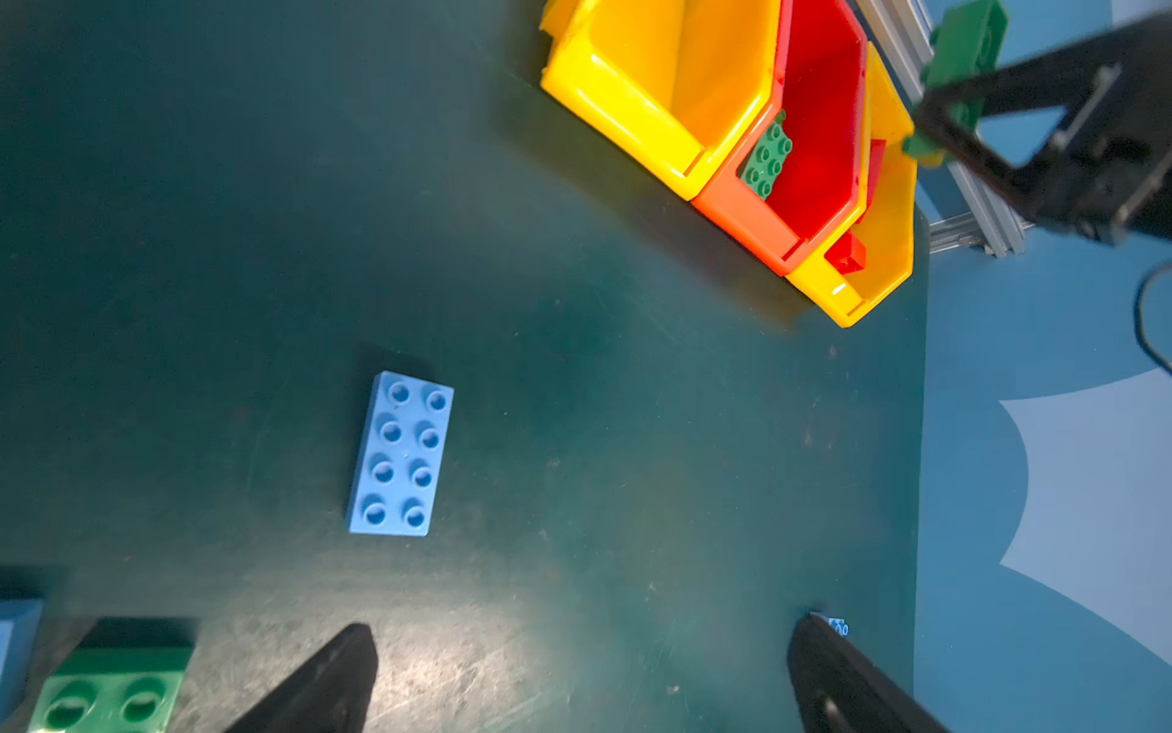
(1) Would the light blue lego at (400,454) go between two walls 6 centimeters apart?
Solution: Yes.
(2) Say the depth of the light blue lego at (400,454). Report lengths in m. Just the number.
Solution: 0.178
